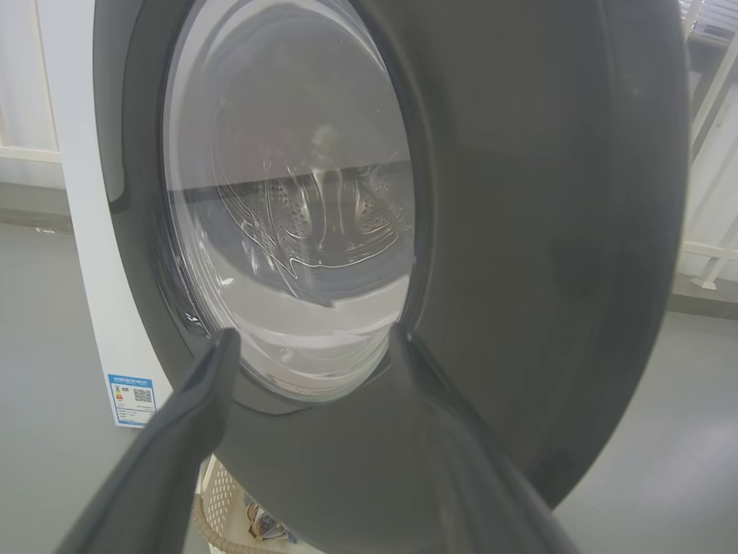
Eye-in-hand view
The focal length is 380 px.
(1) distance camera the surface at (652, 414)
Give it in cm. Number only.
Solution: 93.3
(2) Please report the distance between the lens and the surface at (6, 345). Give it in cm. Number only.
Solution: 69.8
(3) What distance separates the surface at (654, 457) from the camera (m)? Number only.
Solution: 0.803
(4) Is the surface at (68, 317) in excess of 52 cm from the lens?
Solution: yes
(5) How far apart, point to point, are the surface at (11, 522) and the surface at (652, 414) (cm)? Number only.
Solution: 125.8
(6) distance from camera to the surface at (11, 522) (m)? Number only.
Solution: 0.421
